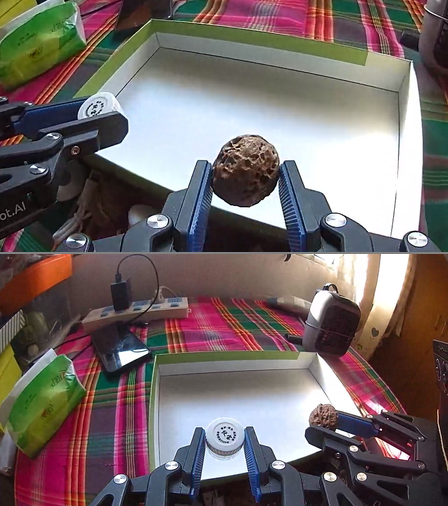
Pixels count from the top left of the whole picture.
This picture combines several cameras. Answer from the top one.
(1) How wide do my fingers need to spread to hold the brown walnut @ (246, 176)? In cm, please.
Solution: Approx. 2.7 centimetres
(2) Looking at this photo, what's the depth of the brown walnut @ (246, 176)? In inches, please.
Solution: Approx. 4.1 inches
